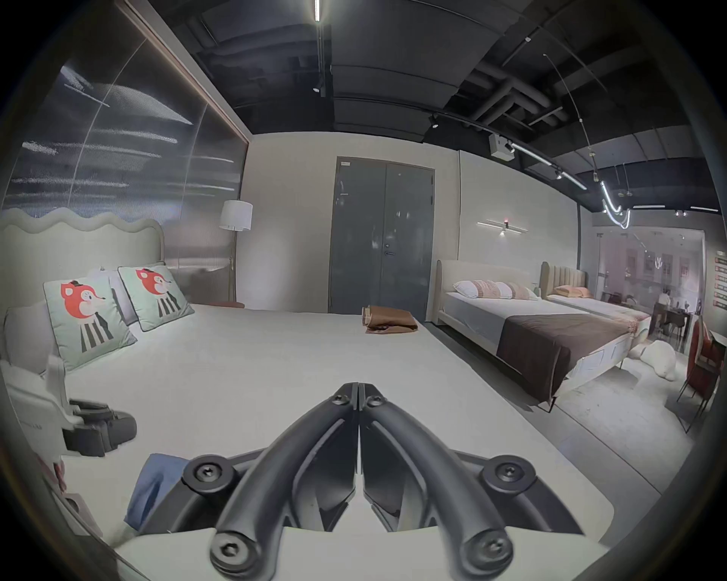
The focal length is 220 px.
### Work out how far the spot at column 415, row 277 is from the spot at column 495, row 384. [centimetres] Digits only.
194.4

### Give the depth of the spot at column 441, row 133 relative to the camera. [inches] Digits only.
108.8

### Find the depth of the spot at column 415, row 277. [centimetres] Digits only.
306.9

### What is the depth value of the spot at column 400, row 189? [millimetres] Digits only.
2837

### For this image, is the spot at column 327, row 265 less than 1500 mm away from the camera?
No.

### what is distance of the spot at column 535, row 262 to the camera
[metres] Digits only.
3.190

